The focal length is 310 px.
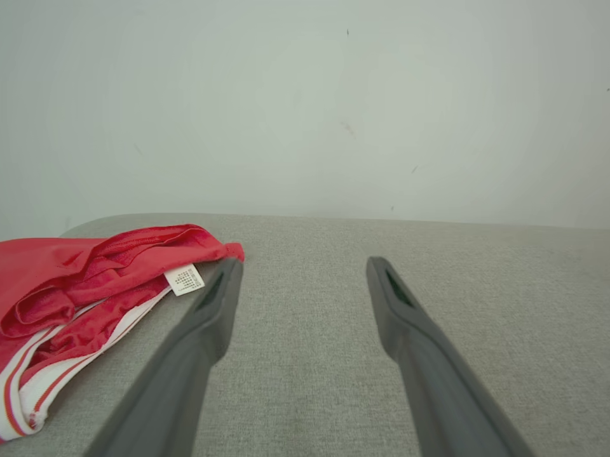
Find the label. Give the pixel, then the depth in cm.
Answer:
[184,279], 27.3 cm

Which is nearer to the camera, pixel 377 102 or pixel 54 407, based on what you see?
pixel 54 407

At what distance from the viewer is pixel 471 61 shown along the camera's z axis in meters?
0.598

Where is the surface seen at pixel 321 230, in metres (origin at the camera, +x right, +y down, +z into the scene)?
(0.021, 0.002, 0.408)

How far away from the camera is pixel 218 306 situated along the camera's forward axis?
0.082 m

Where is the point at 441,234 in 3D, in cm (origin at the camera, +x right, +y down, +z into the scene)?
(18.3, 0.8, 42.1)

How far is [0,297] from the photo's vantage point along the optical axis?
0.708 feet

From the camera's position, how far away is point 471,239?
16.19 inches

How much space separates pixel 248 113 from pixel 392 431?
1.894ft

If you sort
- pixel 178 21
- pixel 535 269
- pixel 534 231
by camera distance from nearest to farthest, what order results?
pixel 535 269
pixel 534 231
pixel 178 21

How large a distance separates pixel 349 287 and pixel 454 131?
0.517 meters

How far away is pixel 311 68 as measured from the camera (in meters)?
0.586

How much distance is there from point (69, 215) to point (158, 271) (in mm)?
590

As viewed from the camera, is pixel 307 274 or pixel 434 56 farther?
pixel 434 56

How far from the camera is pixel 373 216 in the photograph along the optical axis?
0.740 metres

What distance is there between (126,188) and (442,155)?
26.91 inches

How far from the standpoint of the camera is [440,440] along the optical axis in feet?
0.182

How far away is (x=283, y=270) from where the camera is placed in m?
0.316
